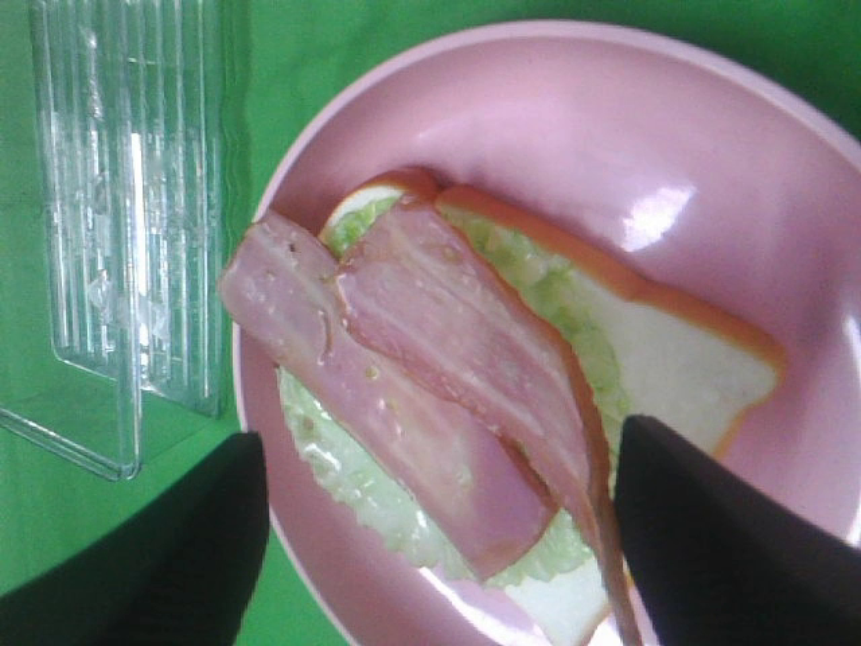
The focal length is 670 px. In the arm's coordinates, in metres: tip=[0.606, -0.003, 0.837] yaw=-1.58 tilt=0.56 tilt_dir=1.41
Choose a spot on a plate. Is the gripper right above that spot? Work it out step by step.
Plate: at (655, 148)
Where the gripper would land: (587, 335)
Error right in the image ≈ 0.014 m
Error up in the image ≈ 0.053 m
Image right, in the arm's axes = (cos(yaw), sin(yaw)) = (cos(-1.58), sin(-1.58)) = (-0.009, -1.000)
Image up, in the arm's axes = (-sin(yaw), cos(yaw)) = (1.000, -0.009)
Move = error right · image right + error up · image up = 0.014 · (-0.009, -1.000) + 0.053 · (1.000, -0.009) = (0.053, -0.014) m
Goal = tip + move = (0.606, -0.003) + (0.053, -0.014) = (0.659, -0.017) m
Length of the move = √(0.053² + (-0.014)²) = 0.055 m
Lined up (within 0.02 m)? 0.055 ≥ 0.02, so no
